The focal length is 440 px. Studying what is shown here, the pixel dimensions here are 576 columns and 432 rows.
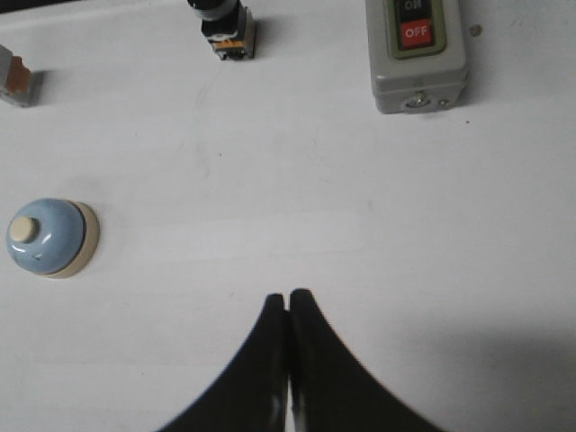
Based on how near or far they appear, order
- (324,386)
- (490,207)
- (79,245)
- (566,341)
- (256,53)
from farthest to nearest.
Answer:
(256,53)
(79,245)
(490,207)
(566,341)
(324,386)

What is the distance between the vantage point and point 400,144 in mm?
316

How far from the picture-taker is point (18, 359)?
1.104 feet

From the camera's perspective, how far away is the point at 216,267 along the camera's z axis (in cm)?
32.2

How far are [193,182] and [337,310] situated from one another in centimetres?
14.7

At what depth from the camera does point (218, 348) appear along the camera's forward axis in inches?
12.04

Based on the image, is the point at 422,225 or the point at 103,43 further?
the point at 103,43

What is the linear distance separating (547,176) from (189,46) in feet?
0.964

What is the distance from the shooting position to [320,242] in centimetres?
31.0

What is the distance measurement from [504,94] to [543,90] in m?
0.024

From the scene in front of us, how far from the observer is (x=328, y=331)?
0.298ft

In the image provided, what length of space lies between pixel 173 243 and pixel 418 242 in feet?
0.582

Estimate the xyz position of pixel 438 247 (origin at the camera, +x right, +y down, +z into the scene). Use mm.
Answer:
(100, 28, 290)

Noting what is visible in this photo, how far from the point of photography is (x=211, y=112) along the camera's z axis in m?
0.360

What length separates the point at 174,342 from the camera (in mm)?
314

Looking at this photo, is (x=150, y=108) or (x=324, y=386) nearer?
(x=324, y=386)

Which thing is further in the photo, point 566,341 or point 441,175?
point 441,175

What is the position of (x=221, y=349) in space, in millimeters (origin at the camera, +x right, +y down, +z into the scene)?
(-43, 99, 305)

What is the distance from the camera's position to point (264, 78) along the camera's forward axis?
1.173 ft

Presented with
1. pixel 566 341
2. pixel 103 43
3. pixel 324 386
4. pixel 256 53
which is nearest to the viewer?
pixel 324 386

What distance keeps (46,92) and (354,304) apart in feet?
1.087

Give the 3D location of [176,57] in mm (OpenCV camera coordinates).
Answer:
(-93, -128, 383)

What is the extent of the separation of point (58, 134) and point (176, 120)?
4.38 inches
